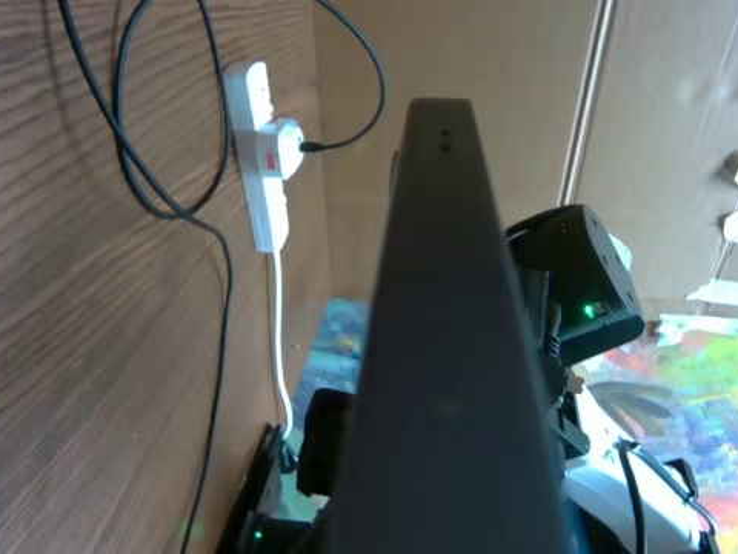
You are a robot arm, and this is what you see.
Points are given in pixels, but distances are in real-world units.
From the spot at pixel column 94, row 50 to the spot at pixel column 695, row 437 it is 136.4 centimeters.
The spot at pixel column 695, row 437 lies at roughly 113.8 centimeters from the camera.
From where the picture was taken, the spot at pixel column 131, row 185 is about 34.5 centimeters away.
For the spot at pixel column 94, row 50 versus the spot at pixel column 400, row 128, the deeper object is the spot at pixel column 400, row 128.
